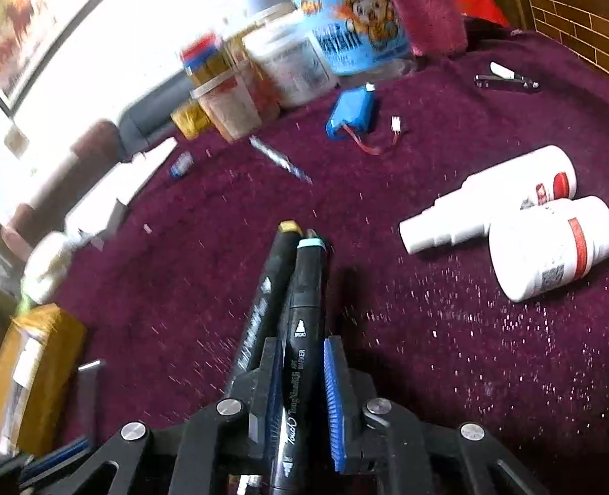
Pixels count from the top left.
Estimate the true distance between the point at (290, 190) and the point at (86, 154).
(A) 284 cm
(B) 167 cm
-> (B)
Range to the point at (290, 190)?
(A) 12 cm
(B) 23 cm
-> (B)
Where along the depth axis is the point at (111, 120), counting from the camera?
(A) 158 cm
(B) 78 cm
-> (A)
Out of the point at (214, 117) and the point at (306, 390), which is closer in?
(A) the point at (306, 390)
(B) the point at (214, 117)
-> (A)
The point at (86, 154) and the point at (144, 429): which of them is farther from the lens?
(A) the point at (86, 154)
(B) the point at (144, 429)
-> (A)
